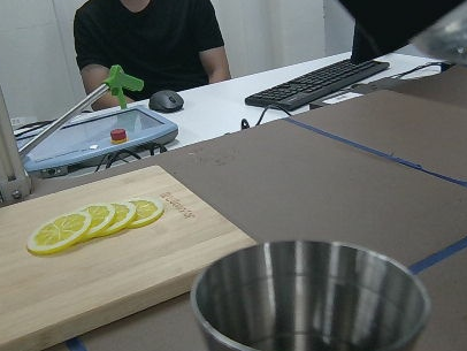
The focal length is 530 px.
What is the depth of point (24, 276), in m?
0.426
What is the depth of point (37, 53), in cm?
234.8
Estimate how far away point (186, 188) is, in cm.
56.2
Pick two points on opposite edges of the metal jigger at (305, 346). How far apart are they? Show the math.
Actual span ≈ 3.9 cm
Edge pixels: (208, 346), (412, 346)
Span in pixels = 412 − 208 = 204 px
